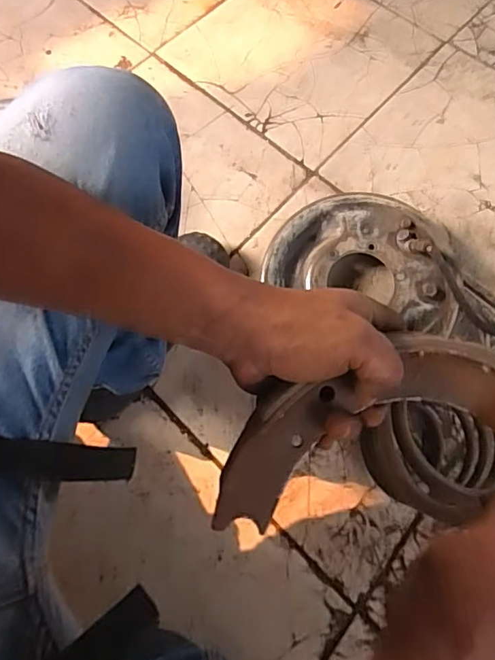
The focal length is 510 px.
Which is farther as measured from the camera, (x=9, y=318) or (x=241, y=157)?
(x=241, y=157)

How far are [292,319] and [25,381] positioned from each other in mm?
210

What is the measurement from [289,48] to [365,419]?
805 millimetres

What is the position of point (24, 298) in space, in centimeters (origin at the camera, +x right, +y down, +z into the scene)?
(-13.1, -2.6, 32.6)

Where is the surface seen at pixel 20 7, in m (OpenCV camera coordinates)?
(-0.455, -0.643, 0.923)

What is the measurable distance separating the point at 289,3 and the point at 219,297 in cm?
89.5

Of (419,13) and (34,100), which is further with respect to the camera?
(419,13)

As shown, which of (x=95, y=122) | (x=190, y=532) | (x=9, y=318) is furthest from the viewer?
(x=190, y=532)

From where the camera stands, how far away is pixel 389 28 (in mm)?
870

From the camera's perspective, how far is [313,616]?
68.9 cm

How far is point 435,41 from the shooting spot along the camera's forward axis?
0.85m

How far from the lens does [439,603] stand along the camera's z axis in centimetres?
29.5

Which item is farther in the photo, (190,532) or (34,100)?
(190,532)

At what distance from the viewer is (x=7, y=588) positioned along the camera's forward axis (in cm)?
39.3

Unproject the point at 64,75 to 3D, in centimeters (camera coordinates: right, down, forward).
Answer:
(-13.2, -18.6, 34.7)

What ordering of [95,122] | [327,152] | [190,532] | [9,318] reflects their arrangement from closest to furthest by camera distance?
[95,122] → [9,318] → [190,532] → [327,152]

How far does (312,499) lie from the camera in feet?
2.33

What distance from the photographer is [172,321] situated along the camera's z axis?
31.0 cm

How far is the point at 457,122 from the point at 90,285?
75.0 cm

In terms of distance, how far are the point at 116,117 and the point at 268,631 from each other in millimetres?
589

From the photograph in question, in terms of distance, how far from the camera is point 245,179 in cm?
81.9

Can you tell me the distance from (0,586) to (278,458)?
0.646 feet

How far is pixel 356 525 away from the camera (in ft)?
2.30
